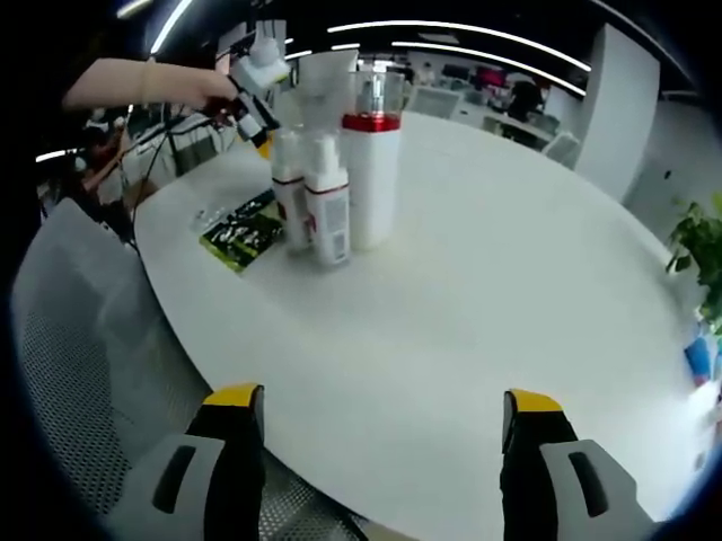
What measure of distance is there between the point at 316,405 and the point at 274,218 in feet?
0.716

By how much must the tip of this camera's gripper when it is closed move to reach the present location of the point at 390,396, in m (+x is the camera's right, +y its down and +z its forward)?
(-0.001, 0.022, 0.018)

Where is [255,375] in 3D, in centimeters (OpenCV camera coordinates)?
(-8.6, 6.9, 14.6)

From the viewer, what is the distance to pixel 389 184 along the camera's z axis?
0.185 m

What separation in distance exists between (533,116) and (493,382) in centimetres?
376.1

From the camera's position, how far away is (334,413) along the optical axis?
135 millimetres

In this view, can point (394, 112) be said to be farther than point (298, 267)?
No

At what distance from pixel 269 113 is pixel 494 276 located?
1.305 feet

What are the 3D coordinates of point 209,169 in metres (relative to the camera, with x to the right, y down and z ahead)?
(-0.388, -0.259, 0.414)

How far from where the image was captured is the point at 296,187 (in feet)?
0.555

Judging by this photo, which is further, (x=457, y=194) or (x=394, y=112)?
(x=457, y=194)

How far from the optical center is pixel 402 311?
0.191m

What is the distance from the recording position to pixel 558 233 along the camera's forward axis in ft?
0.976

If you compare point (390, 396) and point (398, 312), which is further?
point (398, 312)

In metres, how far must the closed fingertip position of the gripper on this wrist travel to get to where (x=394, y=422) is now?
0.037

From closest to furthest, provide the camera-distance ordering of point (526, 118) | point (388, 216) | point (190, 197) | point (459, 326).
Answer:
point (459, 326) < point (388, 216) < point (190, 197) < point (526, 118)

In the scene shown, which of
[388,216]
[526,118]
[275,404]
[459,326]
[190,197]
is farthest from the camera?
[526,118]

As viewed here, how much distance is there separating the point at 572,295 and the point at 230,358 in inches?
13.91

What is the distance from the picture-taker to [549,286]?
21.8 cm

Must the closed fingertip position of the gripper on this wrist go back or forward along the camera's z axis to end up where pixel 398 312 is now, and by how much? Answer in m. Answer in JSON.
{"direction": "forward", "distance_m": 0.063}

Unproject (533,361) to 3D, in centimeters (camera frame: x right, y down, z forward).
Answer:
(13.4, 6.9, 16.0)

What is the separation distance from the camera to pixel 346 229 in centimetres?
18.7

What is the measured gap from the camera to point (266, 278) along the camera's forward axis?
8.12 inches

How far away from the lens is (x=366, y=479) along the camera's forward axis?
106 mm

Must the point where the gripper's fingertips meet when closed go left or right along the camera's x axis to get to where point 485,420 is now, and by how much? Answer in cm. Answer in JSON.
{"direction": "right", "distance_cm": 6.6}

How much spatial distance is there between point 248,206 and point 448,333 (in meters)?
0.294

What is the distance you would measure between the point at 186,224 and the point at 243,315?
0.728ft
